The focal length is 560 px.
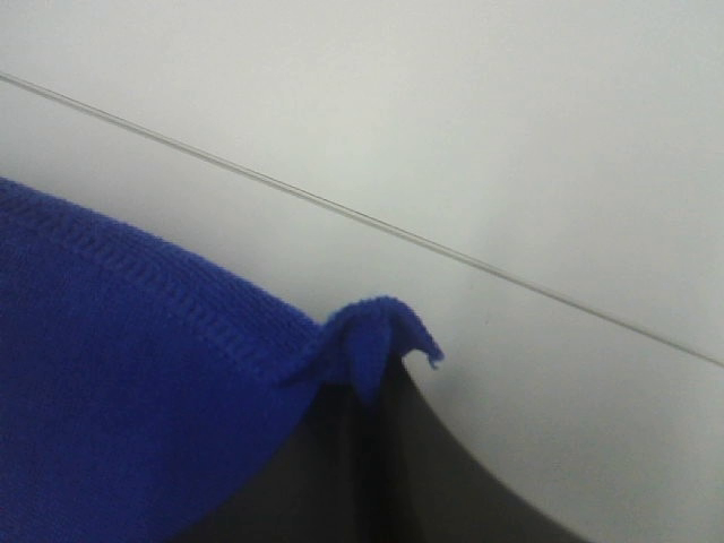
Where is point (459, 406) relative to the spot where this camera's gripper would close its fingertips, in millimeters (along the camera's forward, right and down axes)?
(79, 34, 23)

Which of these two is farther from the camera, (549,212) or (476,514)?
(549,212)

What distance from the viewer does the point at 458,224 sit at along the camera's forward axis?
0.724ft

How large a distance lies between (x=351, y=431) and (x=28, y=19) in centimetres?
25.3

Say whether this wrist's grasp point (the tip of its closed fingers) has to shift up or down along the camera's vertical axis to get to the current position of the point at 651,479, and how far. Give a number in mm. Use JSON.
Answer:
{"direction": "down", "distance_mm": 45}

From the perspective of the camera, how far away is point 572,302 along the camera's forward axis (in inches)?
8.35

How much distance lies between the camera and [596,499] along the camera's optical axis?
0.190 m

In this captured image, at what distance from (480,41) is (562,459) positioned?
6.88 inches

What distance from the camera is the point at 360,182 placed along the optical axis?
8.91 inches

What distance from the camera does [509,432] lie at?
0.197m

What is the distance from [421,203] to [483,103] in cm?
5.5

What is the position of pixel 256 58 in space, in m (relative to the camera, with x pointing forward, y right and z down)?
(0.247, -0.046, -0.084)

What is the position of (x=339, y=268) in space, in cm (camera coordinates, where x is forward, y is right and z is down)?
(21.5, -0.9, 0.6)

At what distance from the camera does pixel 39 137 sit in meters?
0.231

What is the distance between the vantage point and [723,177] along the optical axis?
23.1cm

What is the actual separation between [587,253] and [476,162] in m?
0.056

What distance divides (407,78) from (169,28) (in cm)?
10.8

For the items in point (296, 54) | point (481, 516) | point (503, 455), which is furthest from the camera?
point (296, 54)

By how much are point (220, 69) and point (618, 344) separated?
0.194 meters

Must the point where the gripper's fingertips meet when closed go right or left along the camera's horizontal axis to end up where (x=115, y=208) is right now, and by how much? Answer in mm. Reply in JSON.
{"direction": "left", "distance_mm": 96}

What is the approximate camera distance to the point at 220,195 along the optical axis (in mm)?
225

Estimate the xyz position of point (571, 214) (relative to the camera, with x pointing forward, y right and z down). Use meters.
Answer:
(0.224, 0.082, -0.015)

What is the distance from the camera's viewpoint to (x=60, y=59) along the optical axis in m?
0.244

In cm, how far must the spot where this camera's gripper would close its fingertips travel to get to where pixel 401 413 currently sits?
3.0

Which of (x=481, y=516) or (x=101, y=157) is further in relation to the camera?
(x=101, y=157)

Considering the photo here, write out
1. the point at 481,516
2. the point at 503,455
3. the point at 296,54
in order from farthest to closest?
the point at 296,54 → the point at 503,455 → the point at 481,516
